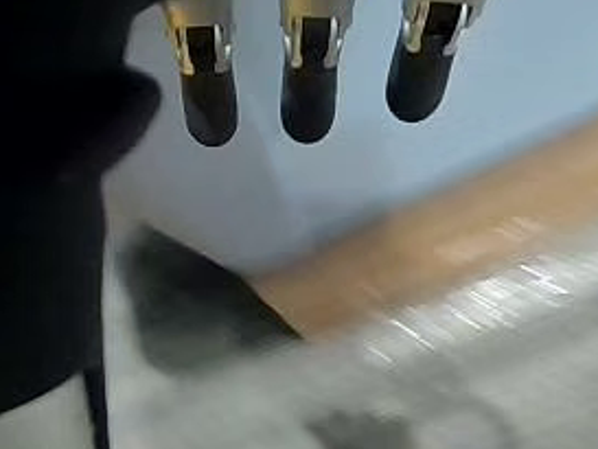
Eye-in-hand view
Depth-wise, which is further back, the spot at pixel column 489, row 292 or the spot at pixel column 25, row 415?
=> the spot at pixel column 489, row 292
If I'm looking through this camera, how far away is the spot at pixel column 393, row 428?
=> roughly 0.579m
Compare the depth of the spot at pixel column 456, row 150 and the spot at pixel column 104, row 169. Which is farther?
=> the spot at pixel column 456, row 150
Depth of the spot at pixel column 539, row 145 from the viewer?
=> roughly 0.398m
